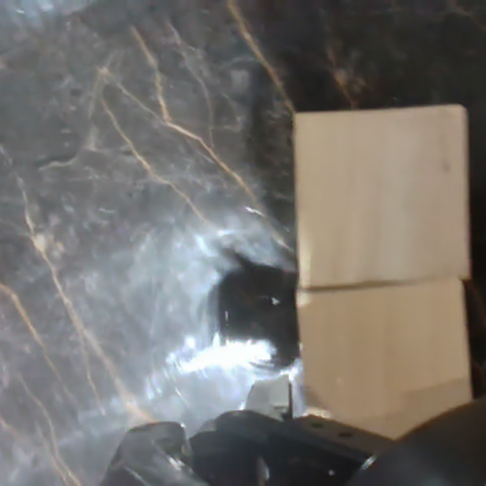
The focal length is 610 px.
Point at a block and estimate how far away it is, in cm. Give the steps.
Location: (380, 157)
Edge pixels: (295, 201), (468, 192)
Size in pixels = sqrt((468 - 295)^2 + (201 - 192)^2) = 173 px
Physical size ≈ 5.9 cm
Distance = focal length * physical size / size in pixels = 610 * 5.9 / 173 = 20.8 cm
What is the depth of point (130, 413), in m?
0.27
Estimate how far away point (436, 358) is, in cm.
21.1
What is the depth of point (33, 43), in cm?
26.0
